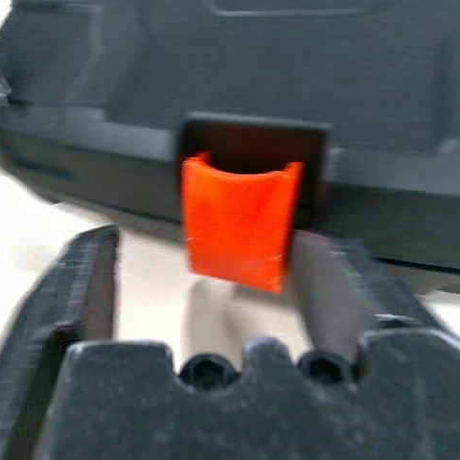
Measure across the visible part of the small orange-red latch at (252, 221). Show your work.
Actual span: about 2.8 cm
Edge pixels: (183, 209), (291, 228)
Span in the image = sqrt((291 - 183)^2 + (228 - 209)^2) = 110 px
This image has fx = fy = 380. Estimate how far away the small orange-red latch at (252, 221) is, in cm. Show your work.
Distance from the camera = focal length * actual span / span in the image = 380 * 2.8 / 110 = 9.7 cm
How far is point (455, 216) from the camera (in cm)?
8.3
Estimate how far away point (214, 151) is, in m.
0.10
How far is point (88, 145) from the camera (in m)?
0.11
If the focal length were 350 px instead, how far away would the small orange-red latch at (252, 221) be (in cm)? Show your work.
Distance from the camera = focal length * actual span / span in the image = 350 * 2.8 / 110 = 8.9 cm
